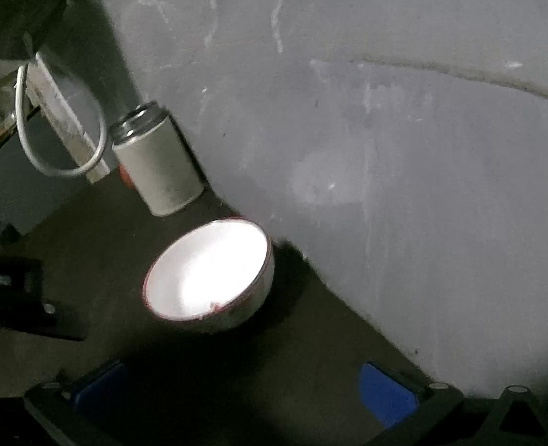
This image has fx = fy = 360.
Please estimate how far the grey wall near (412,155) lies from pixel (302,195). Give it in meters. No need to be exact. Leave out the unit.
0.10
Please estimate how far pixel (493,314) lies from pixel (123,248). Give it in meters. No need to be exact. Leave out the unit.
0.34
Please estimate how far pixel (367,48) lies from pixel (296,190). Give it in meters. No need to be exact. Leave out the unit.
0.11
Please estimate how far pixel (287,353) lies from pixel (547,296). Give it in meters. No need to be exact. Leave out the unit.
0.15
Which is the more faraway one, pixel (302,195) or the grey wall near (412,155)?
pixel (302,195)
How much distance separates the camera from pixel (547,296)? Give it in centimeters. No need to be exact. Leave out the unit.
8
